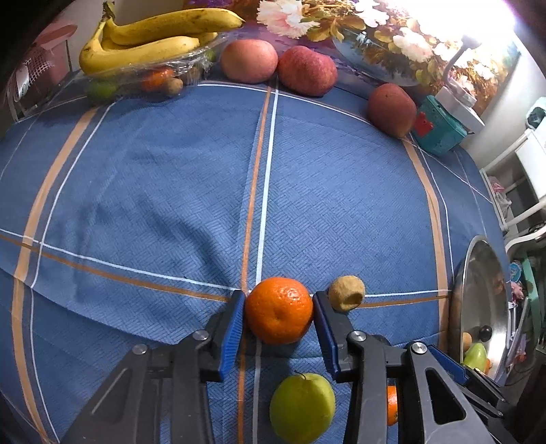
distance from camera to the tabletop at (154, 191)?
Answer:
About 5.3 in.
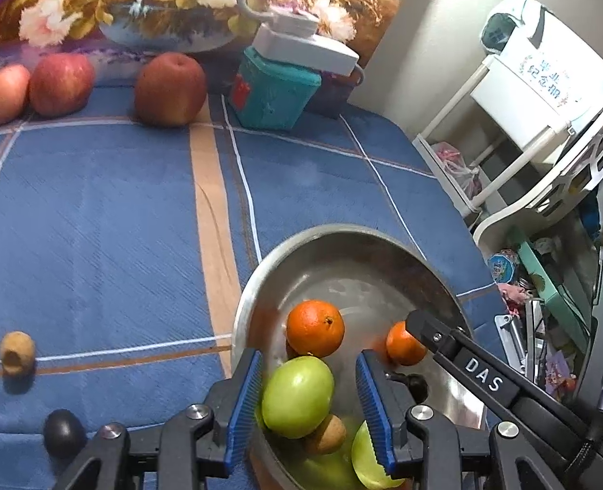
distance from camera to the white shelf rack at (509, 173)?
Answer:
About 16.8 in.
